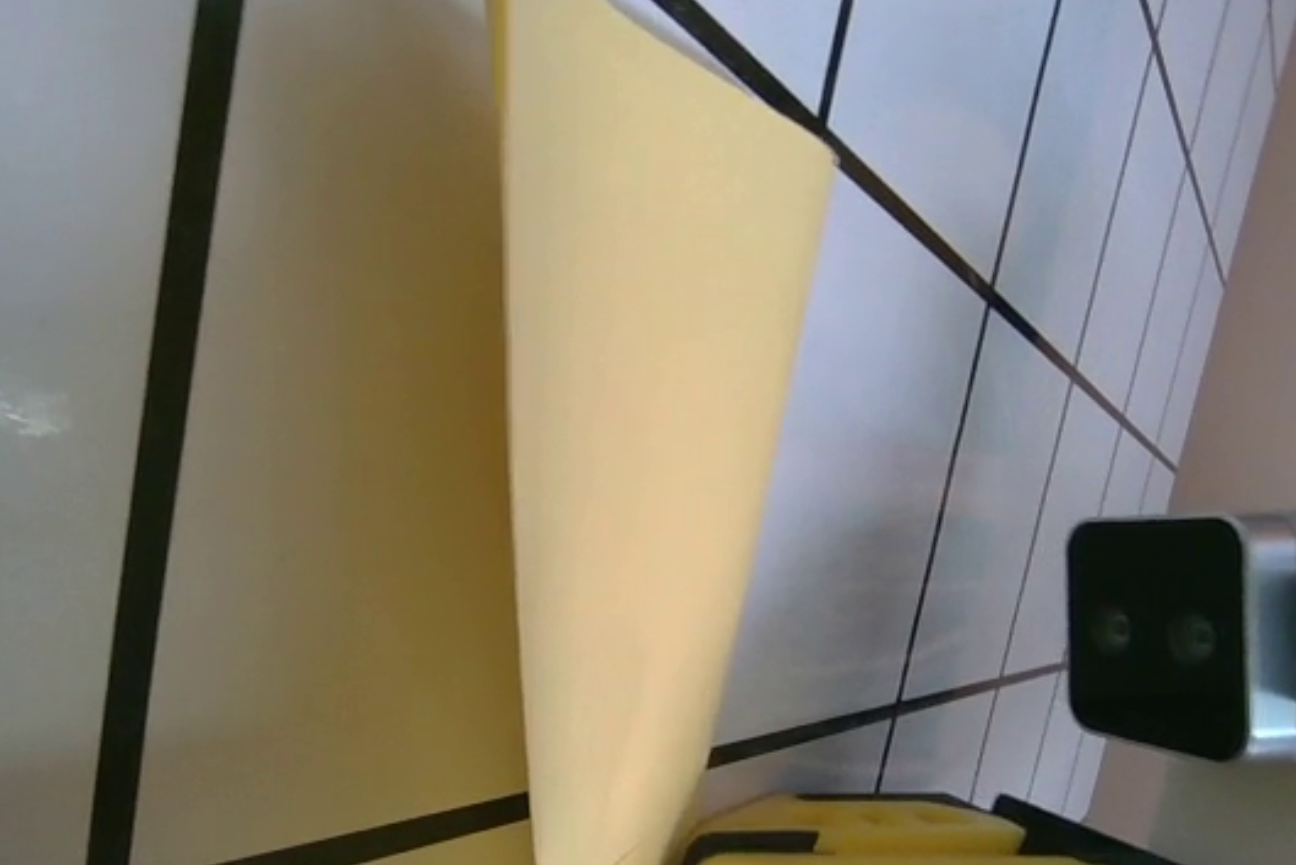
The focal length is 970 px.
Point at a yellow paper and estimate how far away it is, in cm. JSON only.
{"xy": [667, 202], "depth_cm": 11.0}
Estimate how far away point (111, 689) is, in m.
0.08
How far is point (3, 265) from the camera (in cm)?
6.5
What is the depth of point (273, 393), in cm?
8.4
